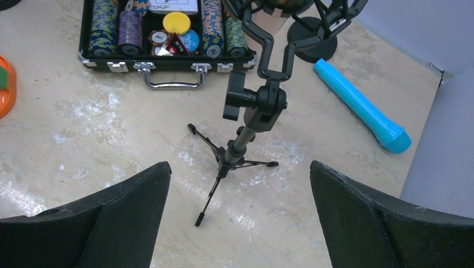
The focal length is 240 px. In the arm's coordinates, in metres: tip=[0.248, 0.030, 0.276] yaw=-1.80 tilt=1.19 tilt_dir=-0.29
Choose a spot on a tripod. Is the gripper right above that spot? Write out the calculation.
Tripod: pixel (264, 103)
Spot straight below the gripper: (214, 211)
Offset right in the picture ~ 0.010 m
Offset up in the picture ~ 0.037 m
Picture right, in the arm's axes = (cos(yaw), sin(yaw)) = (cos(-1.80), sin(-1.80)) = (-0.227, -0.974)
Picture up, in the arm's axes = (-sin(yaw), cos(yaw)) = (0.974, -0.227)
Move = offset right * picture right + offset up * picture up = 0.010 * (-0.227, -0.974) + 0.037 * (0.974, -0.227) = (0.034, -0.018) m
Target = tip + move = (0.248, 0.030) + (0.034, -0.018) = (0.282, 0.012) m
Distance to move = sqrt(0.034**2 + (-0.018)**2) = 0.038 m
Lined up (within 0.02 m)? 0.038 >= 0.02, so no
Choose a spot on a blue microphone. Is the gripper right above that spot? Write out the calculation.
Blue microphone: pixel (392, 136)
Spot straight below the gripper: (214, 211)
Offset right in the picture ~ 0.315 m
Offset up in the picture ~ 0.131 m
Picture right, in the arm's axes = (cos(yaw), sin(yaw)) = (cos(-1.80), sin(-1.80)) = (-0.227, -0.974)
Picture up, in the arm's axes = (-sin(yaw), cos(yaw)) = (0.974, -0.227)
Move = offset right * picture right + offset up * picture up = 0.315 * (-0.227, -0.974) + 0.131 * (0.974, -0.227) = (0.056, -0.337) m
Target = tip + move = (0.248, 0.030) + (0.056, -0.337) = (0.304, -0.307) m
Distance to move = sqrt(0.056**2 + (-0.337)**2) = 0.342 m
Lined up (within 0.02 m)? 0.342 >= 0.02, so no
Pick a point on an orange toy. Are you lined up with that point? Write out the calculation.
Orange toy: pixel (7, 91)
Spot straight below the gripper: (214, 211)
Offset right in the picture ~ -0.334 m
Offset up in the picture ~ 0.172 m
Picture right, in the arm's axes = (cos(yaw), sin(yaw)) = (cos(-1.80), sin(-1.80)) = (-0.227, -0.974)
Picture up, in the arm's axes = (-sin(yaw), cos(yaw)) = (0.974, -0.227)
Move = offset right * picture right + offset up * picture up = -0.334 * (-0.227, -0.974) + 0.172 * (0.974, -0.227) = (0.243, 0.286) m
Target = tip + move = (0.248, 0.030) + (0.243, 0.286) = (0.491, 0.316) m
Distance to move = sqrt(0.243**2 + 0.286**2) = 0.375 m
Lined up (within 0.02 m)? 0.375 >= 0.02, so no
